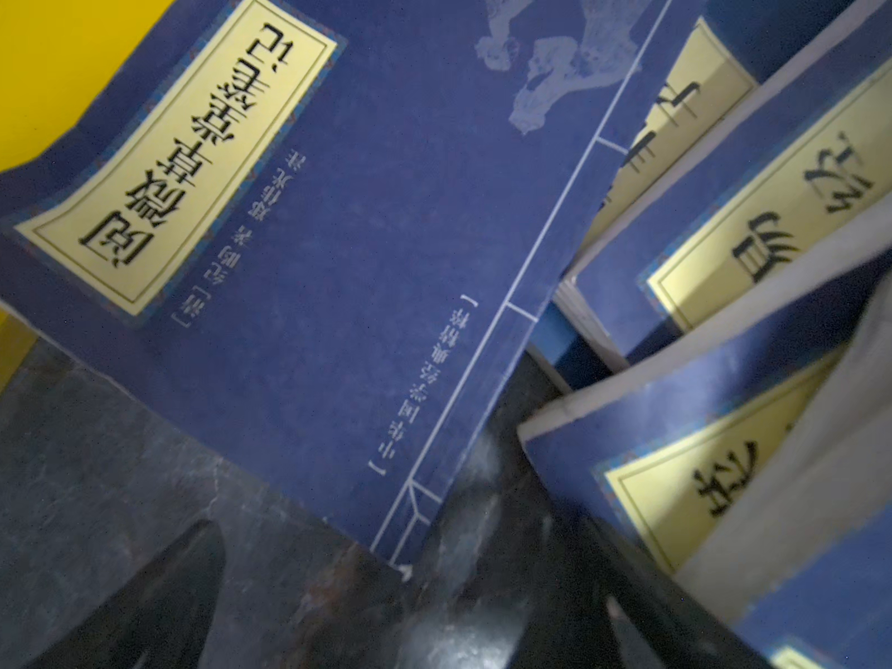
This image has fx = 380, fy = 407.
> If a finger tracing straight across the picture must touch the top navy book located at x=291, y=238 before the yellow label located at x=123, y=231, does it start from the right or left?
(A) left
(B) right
(B)
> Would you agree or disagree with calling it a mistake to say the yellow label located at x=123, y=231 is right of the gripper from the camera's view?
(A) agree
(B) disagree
(A)
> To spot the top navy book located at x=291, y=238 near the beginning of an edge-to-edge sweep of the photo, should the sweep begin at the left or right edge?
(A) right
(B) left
(B)
